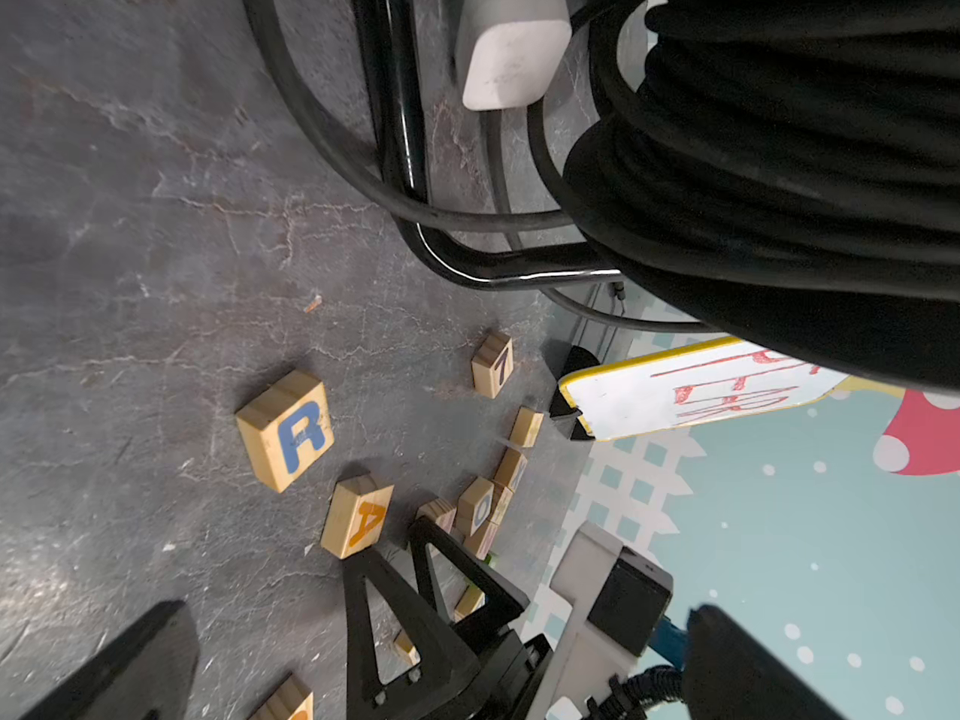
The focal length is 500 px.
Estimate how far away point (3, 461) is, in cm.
11.8
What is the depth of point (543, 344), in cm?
43.7
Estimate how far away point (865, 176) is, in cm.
12.3
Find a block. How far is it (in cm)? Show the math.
Position in the image: (286, 428)
Edge pixels: (262, 393), (314, 462)
Size in the image = √((314 - 262)² + (462 - 393)²) = 86 px
Actual size ≈ 3.2 cm
Distance = focal length · actual size / size in the image = 500 · 3.2 / 86 = 18.6 cm
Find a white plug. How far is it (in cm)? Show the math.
Position in the image: (516, 30)
Edge pixels: (456, 43), (570, 37)
Size in the image = √((570 - 456)² + (43 - 37)²) = 114 px
Actual size ≈ 4.1 cm
Distance = focal length · actual size / size in the image = 500 · 4.1 / 114 = 18.0 cm
